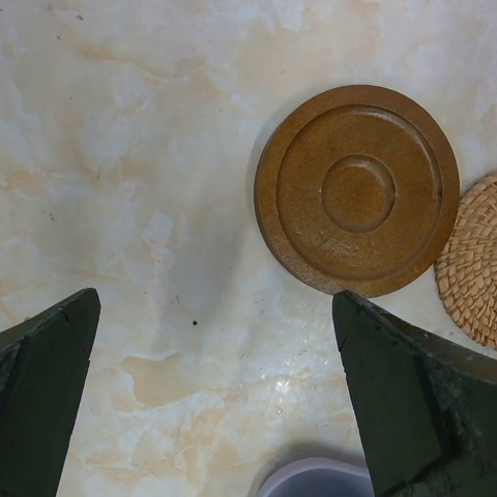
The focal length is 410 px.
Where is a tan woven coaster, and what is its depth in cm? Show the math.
Pixel: (488, 264)
Opposite edges: (487, 176), (487, 346)
Apparent size = 346 - 176 = 170 px
Real size ~ 9.6 cm
Depth = focal length * real size / apparent size = 410 * 9.6 / 170 = 23.2 cm
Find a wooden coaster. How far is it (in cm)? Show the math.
Pixel: (356, 185)
Opposite edges: (255, 191), (458, 191)
Apparent size = 458 - 255 = 203 px
Real size ~ 11.0 cm
Depth = focal length * real size / apparent size = 410 * 11.0 / 203 = 22.2 cm
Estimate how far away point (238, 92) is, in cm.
20.8
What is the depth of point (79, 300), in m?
0.132
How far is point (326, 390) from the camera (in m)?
0.224
